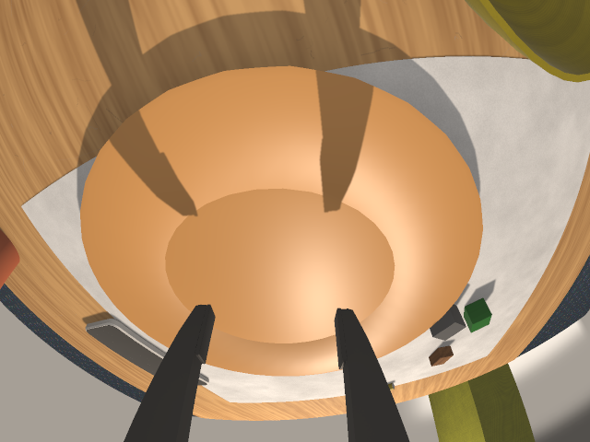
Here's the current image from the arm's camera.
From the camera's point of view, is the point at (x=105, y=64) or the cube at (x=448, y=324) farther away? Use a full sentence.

Given the cube at (x=448, y=324) and the point at (x=105, y=64), the farther one from the lens is the cube at (x=448, y=324).

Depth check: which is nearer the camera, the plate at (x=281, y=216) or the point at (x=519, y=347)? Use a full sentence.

Of the two, the plate at (x=281, y=216) and the point at (x=519, y=347), the one nearest the camera is the plate at (x=281, y=216).

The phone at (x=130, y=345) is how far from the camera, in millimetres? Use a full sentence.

The phone at (x=130, y=345) sits 218 millimetres from the camera.

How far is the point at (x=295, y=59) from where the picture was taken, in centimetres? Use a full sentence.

The estimated depth of the point at (x=295, y=59) from the camera is 8.8 centimetres.

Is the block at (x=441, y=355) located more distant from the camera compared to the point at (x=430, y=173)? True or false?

true

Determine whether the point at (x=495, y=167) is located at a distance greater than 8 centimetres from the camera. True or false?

true

